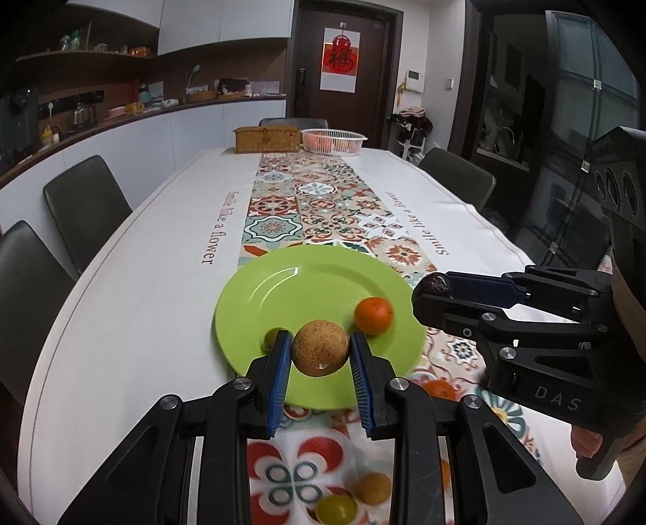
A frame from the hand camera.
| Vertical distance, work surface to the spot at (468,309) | 13 centimeters. |
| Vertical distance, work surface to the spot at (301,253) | 2 centimeters. |
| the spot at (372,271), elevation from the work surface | 2 centimeters. |
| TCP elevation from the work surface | 10 centimeters. |
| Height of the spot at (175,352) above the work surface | 0 centimeters. |
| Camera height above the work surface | 21 centimeters. |
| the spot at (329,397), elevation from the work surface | 2 centimeters. |
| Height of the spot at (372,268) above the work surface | 2 centimeters. |
